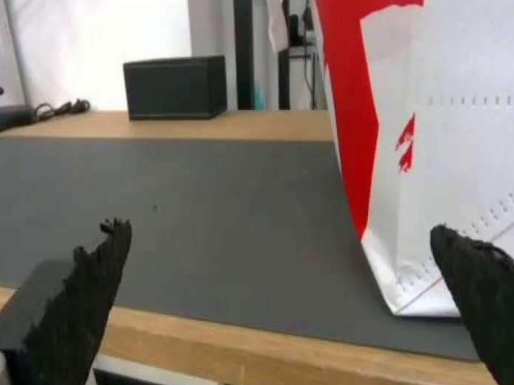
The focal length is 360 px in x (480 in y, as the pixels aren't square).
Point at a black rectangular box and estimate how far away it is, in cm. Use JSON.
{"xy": [186, 87], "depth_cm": 77.4}
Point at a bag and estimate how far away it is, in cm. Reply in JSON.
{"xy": [462, 72], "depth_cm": 19.1}
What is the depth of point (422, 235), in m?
0.219
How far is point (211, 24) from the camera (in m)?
0.959
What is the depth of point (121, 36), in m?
0.918
